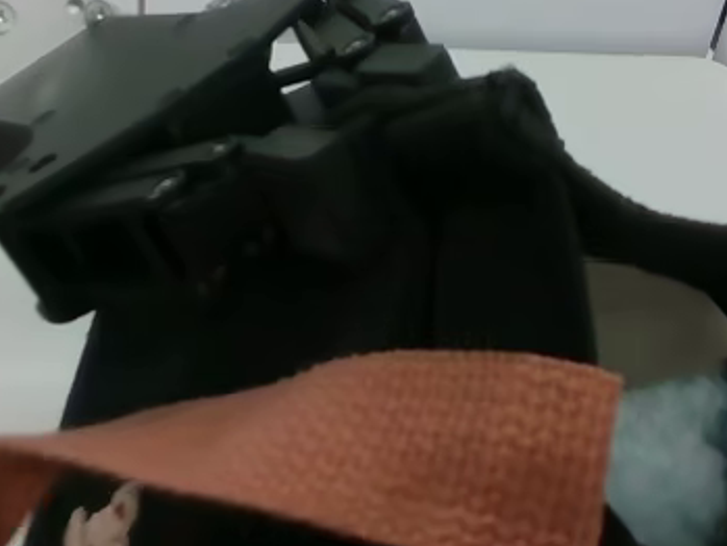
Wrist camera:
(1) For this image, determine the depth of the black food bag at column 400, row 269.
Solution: 0.171 m
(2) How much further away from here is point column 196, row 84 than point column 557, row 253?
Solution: 0.052 m
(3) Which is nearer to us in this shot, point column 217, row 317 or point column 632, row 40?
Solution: point column 217, row 317
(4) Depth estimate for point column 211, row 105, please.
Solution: 0.210 m
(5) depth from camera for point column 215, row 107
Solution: 0.210 m
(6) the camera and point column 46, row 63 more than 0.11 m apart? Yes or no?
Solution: yes
